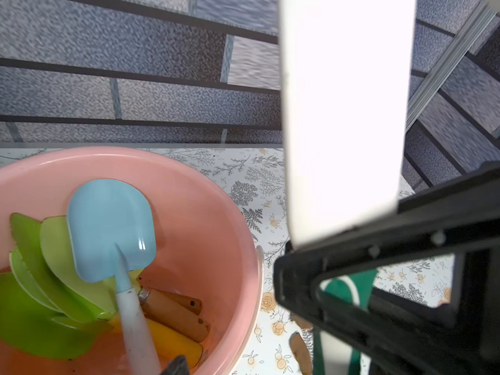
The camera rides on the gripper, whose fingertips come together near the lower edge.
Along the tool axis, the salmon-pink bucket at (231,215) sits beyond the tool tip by 147mm.
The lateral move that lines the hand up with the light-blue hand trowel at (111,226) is 146mm left.
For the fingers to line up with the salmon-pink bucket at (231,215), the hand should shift 40mm left.
